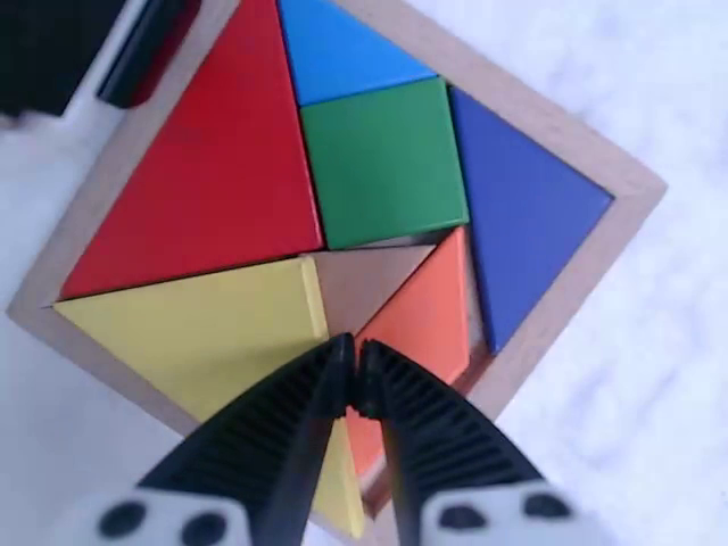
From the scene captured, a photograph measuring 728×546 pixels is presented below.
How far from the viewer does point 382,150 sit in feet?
0.39

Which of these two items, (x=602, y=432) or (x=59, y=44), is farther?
(x=602, y=432)

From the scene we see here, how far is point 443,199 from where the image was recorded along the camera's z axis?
12.1 cm

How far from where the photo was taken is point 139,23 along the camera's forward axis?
0.12 metres

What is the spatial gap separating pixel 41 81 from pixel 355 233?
0.08 meters

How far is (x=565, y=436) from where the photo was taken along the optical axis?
13.6 centimetres

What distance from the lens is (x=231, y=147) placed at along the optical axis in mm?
121

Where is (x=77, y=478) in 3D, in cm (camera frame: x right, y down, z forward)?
(-8.1, 5.5, 13.8)

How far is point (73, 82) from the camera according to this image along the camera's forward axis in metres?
0.12

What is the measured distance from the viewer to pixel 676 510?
14.0cm

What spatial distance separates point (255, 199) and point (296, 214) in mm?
10

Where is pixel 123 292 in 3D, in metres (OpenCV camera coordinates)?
(-0.063, 0.005, 0.128)

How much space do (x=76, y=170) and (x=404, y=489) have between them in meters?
0.11

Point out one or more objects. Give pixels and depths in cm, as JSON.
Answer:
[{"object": "yellow triangle", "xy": [204, 330], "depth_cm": 12.8}]

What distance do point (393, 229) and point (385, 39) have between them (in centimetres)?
4.3

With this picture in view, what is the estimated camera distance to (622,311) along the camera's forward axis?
13.3 centimetres
